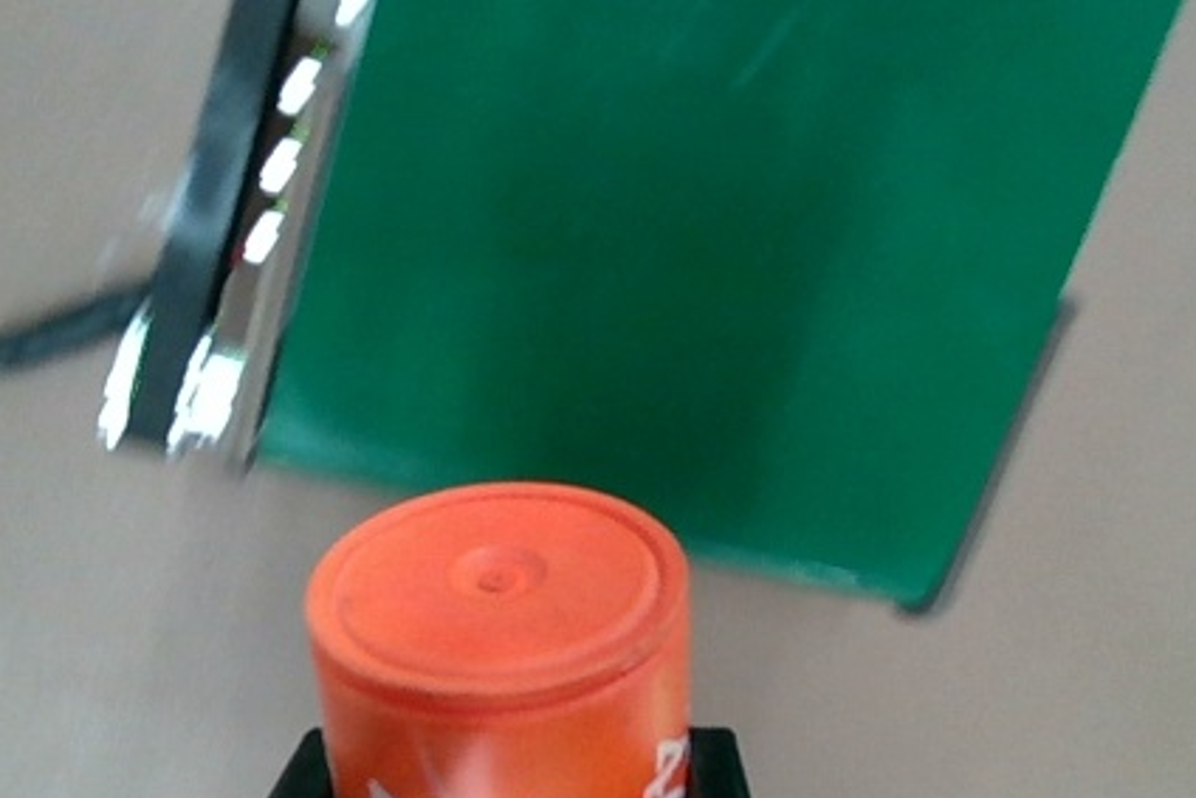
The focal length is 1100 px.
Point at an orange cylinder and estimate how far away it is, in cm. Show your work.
Location: (497, 621)
Opposite edges: (332, 761), (687, 758)
Apparent span = sqrt((687 - 332)^2 + (761 - 758)^2) = 355 px
Actual span: about 4.1 cm
Depth = focal length * actual span / apparent span = 1100 * 4.1 / 355 = 12.7 cm
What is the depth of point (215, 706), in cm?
29.7
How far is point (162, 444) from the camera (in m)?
0.208
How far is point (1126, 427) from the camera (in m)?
0.321
